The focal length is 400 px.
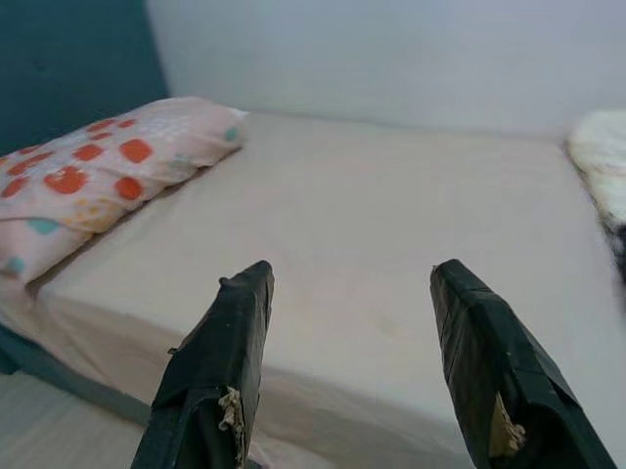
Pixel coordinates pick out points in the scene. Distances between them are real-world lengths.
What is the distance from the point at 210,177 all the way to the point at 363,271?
0.48 metres

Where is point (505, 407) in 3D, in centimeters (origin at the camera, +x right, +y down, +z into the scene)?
(3.1, 2.9, 6.4)

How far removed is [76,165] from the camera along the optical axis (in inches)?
29.85

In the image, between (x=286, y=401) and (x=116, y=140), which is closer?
(x=286, y=401)

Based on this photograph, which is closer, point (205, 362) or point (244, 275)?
point (205, 362)

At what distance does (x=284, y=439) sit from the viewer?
0.56 meters

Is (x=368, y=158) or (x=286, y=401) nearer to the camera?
(x=286, y=401)

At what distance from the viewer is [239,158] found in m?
1.00

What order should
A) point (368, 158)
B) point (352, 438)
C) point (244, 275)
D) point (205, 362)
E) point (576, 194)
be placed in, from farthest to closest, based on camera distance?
point (368, 158)
point (576, 194)
point (352, 438)
point (244, 275)
point (205, 362)

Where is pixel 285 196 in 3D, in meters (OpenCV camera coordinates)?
(-0.059, -0.068, 0.831)

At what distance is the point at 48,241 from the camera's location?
68.1 cm

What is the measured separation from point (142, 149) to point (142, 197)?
4.08 inches

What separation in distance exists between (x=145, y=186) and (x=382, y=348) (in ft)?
1.92

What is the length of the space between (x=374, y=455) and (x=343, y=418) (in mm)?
63

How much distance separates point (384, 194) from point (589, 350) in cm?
43.6

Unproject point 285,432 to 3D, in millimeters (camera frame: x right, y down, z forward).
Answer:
(-39, 279, 545)

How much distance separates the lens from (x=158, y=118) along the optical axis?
908mm

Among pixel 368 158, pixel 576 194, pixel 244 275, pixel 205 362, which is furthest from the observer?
pixel 368 158

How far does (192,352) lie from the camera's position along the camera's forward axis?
0.07 metres

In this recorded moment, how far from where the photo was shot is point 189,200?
85.6 cm

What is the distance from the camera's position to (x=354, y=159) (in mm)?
947

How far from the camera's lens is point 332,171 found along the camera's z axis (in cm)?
90.4

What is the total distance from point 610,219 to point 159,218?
81.8 centimetres
